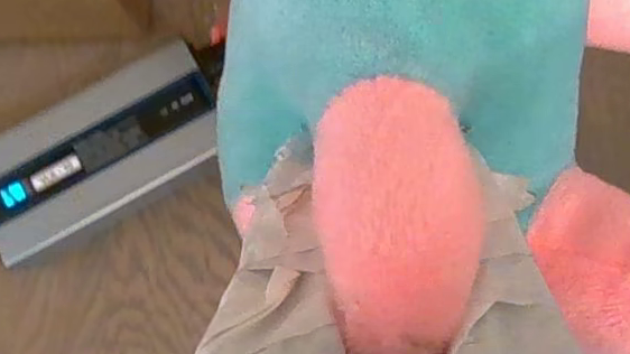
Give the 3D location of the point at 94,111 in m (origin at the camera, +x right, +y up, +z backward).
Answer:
(-0.187, 0.055, -0.611)

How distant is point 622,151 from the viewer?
64.5 centimetres

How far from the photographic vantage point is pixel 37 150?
0.606 metres

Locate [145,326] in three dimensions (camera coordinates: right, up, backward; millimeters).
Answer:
(-151, -132, -638)

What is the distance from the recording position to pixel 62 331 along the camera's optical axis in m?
0.640

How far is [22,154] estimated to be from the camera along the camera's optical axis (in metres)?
0.606

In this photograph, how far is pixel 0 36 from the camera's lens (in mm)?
641

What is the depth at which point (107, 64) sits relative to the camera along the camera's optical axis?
2.185ft

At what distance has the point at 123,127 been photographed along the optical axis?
608mm

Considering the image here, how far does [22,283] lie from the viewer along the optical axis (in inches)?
25.43

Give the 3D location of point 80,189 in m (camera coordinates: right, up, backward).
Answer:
(-0.196, -0.011, -0.601)

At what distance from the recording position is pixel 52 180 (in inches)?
23.69
